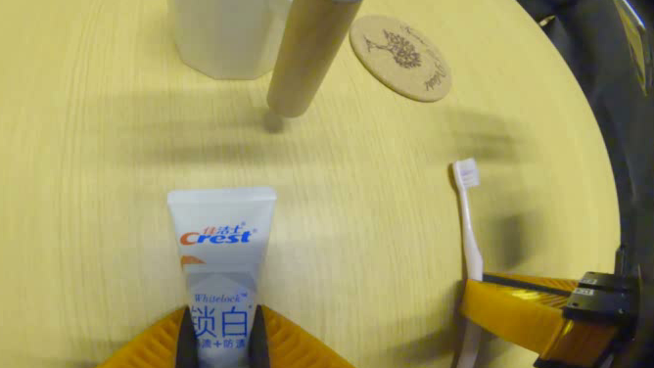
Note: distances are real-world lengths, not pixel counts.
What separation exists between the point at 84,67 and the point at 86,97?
29 millimetres

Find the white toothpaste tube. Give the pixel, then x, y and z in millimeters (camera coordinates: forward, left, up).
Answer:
(220, 255), at (137, 48, -39)

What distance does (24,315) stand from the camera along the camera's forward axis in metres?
0.093

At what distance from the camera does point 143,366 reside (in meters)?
0.075

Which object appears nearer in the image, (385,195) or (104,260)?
(104,260)

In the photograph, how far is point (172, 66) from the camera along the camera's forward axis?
0.164 metres

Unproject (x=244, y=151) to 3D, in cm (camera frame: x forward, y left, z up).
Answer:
(16.5, 4.5, 2.0)

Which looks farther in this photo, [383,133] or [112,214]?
[383,133]

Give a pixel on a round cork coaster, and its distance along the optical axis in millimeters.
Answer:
(400, 58), 233 millimeters

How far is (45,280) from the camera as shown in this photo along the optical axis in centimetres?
10.5

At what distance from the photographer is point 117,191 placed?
0.438 ft

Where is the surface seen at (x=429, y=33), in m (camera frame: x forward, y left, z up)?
(0.263, -0.113, 0.159)

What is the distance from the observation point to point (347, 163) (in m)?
0.186

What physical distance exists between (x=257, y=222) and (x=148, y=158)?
71 millimetres

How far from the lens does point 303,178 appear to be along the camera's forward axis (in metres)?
0.173

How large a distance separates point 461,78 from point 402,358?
0.837ft

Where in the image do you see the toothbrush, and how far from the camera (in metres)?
[468, 247], 0.200 metres

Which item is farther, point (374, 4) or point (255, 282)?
point (374, 4)

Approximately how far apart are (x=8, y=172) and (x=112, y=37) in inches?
4.95

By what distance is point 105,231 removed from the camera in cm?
12.6
